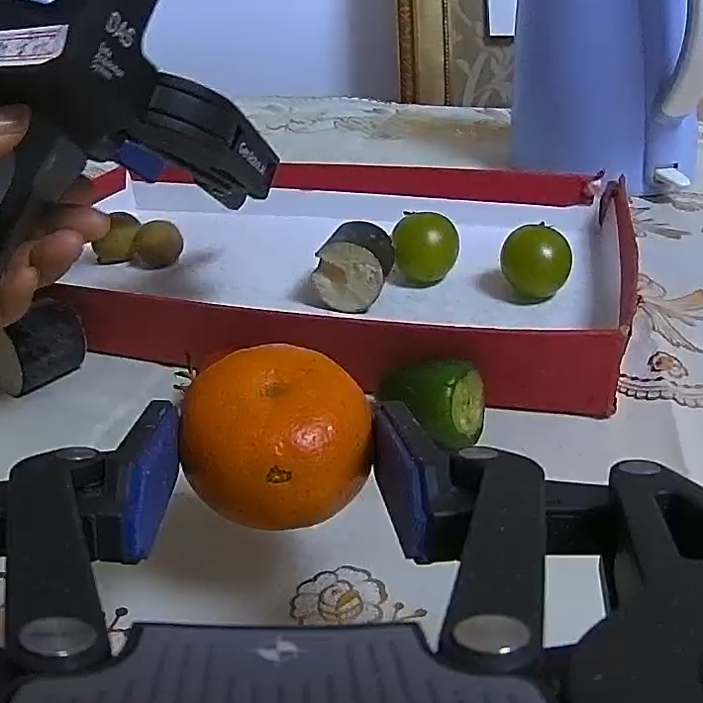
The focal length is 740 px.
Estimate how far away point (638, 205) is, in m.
0.453
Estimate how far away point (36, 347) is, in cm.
28.8
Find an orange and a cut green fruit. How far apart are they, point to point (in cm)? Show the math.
Orange: pixel (275, 423), depth ≈ 12.7 cm
Cut green fruit: pixel (441, 392), depth ≈ 23.3 cm
Difference across the image ≈ 5.6 cm
Depth difference = 23.3 - 12.7 = 10.6 cm
Straight-line distance = √(difference across the image² + depth difference²) = √(5.6² + 10.6²) = 12.0 cm
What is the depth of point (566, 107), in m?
0.478
